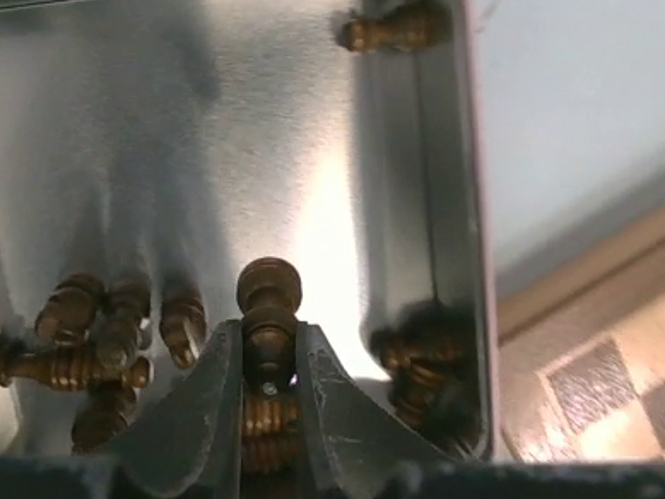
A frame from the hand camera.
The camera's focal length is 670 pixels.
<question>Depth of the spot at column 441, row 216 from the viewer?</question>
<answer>approximately 24.0 centimeters</answer>
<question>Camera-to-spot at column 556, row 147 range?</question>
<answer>approximately 26.7 centimeters</answer>
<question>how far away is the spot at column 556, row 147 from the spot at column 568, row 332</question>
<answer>approximately 7.1 centimeters</answer>
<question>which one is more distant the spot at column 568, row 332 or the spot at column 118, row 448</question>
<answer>the spot at column 568, row 332</answer>
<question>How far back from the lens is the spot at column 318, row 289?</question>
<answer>approximately 25.4 centimeters</answer>
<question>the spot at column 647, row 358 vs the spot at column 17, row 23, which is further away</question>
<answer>the spot at column 647, row 358</answer>
